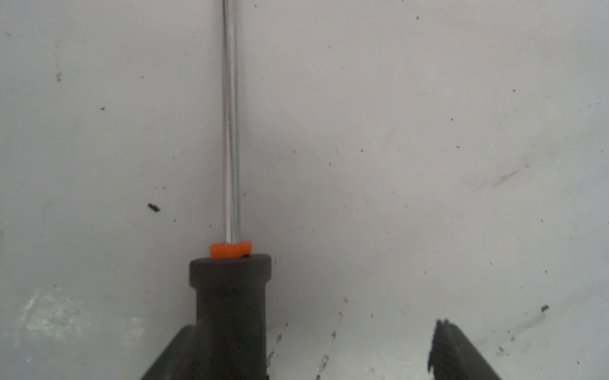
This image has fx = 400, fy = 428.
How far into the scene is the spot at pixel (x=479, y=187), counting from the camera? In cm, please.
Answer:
16.0 cm
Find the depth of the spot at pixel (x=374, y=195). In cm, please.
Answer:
15.3 cm
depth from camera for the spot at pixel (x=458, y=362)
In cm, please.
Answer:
8.4 cm
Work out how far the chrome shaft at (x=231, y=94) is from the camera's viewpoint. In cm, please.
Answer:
14.2 cm
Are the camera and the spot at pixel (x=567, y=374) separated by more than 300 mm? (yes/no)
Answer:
No
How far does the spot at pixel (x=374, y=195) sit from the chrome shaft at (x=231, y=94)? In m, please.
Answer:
0.063 m
